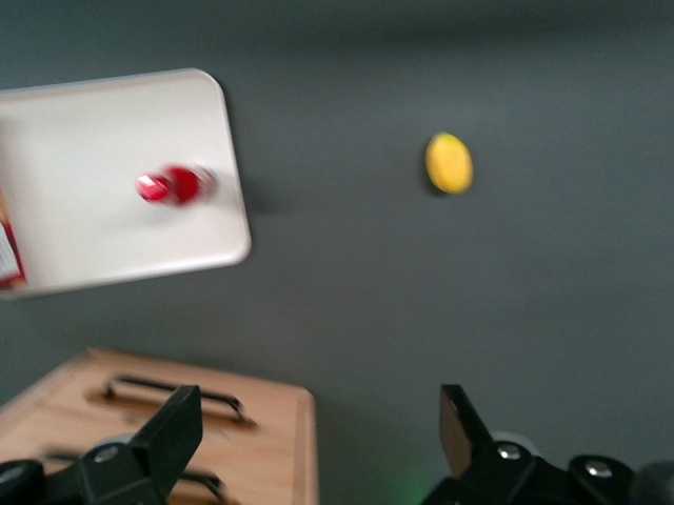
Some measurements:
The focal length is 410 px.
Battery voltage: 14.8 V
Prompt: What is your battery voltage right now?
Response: My battery voltage is 14.8 V.

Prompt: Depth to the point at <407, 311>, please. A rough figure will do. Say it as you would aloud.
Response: Six hundred thirty-four millimetres

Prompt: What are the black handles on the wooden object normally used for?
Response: Gripping to pull or lift it

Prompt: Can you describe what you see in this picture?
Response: On a dark grey surface there is a white tray holding a small red item, a yellow oval object to the right, and a wooden object with black handles at the lower left, with black gripper parts along the bottom edge.

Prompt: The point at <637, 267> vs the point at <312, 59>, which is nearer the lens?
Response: The point at <312, 59>

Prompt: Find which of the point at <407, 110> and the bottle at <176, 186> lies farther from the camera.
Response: The point at <407, 110>

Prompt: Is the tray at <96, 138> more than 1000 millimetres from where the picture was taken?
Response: Nope

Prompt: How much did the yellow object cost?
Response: Can't tell from the photo

